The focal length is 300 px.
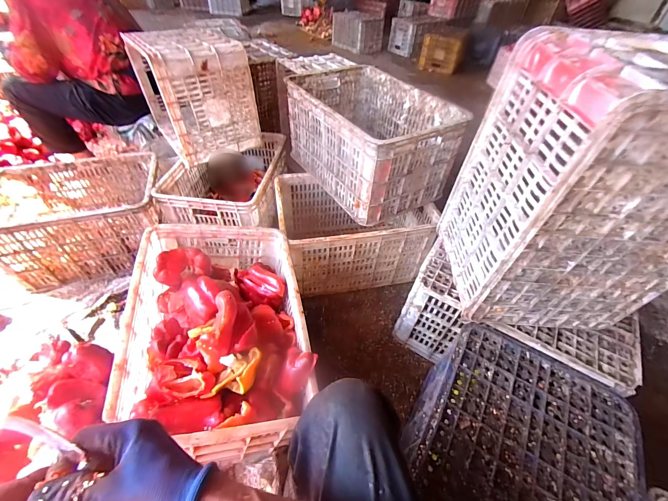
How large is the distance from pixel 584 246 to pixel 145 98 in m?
1.576

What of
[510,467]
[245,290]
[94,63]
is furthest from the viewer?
[94,63]

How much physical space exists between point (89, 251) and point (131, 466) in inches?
39.52

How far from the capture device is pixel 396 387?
34.66 inches

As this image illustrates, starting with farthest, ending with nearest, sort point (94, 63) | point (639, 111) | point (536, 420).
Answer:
1. point (94, 63)
2. point (536, 420)
3. point (639, 111)

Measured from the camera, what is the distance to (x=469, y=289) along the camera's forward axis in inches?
26.85

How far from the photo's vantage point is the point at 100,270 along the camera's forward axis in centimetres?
107.1

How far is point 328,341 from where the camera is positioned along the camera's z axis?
980 mm

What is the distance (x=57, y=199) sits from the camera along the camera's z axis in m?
1.167

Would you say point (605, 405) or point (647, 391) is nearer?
point (605, 405)

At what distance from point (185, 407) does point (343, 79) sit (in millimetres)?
1148

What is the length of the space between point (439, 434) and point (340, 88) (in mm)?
1148

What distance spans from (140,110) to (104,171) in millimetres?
323

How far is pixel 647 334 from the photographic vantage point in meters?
1.069

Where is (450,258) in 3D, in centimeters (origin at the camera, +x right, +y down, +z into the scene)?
(30.5, 2.0, 78.2)

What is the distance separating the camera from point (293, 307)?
0.730m

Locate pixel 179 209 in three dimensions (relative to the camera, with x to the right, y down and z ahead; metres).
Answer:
(-0.548, -0.145, 1.056)

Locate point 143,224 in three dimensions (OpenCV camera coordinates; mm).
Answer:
(-637, -86, 996)

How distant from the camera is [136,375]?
62.8cm

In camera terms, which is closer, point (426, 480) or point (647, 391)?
point (426, 480)

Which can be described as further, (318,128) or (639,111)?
(318,128)

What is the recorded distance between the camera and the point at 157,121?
1314 millimetres

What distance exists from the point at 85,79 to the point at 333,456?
158.2cm
